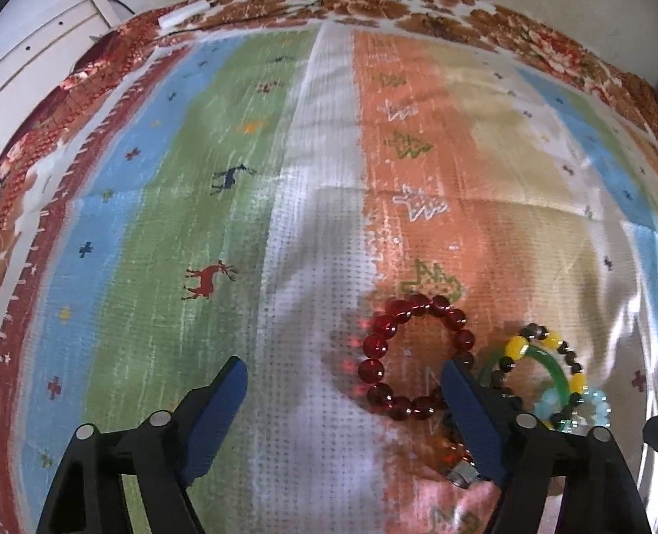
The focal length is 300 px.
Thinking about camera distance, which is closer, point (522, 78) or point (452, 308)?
point (452, 308)

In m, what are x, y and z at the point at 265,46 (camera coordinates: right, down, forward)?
(-0.104, -0.350, 0.360)

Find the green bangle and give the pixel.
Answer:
[550, 367]

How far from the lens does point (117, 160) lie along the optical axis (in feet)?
0.777

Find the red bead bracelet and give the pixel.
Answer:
[416, 357]

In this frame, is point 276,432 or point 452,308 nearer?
point 276,432

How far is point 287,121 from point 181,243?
0.151m

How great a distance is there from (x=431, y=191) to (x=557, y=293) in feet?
0.418

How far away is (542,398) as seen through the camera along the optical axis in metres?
0.138

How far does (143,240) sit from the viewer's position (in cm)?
18.7

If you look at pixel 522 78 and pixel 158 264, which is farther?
pixel 522 78

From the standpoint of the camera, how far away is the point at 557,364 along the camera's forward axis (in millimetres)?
141

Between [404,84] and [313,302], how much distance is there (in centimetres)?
29.0

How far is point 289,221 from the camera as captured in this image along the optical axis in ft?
0.637

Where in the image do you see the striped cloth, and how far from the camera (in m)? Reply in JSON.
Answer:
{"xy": [225, 171], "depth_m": 0.217}

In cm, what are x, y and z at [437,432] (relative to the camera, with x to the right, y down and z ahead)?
(5.8, 8.9, 13.2)

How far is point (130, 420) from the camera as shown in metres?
0.128

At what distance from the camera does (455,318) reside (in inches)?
6.32

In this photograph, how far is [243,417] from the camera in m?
0.134

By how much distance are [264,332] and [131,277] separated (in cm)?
10.9
